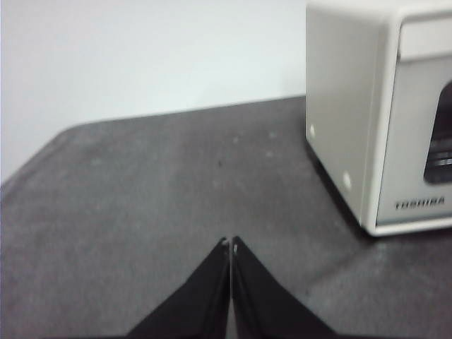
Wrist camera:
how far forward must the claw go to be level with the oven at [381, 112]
4.5in
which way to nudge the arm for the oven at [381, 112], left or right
right
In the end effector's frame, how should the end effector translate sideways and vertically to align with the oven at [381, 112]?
4.0in to the right, 1.2in up
